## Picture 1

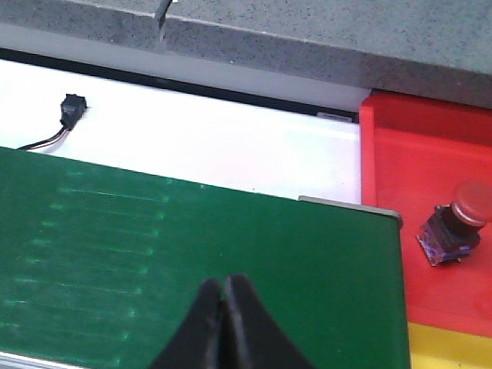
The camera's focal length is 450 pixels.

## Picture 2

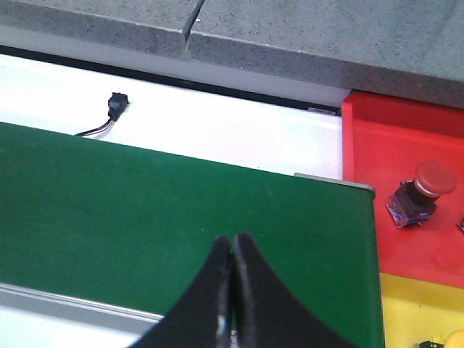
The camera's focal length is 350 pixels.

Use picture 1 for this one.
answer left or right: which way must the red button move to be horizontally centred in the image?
left
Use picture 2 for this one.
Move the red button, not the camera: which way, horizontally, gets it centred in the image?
left
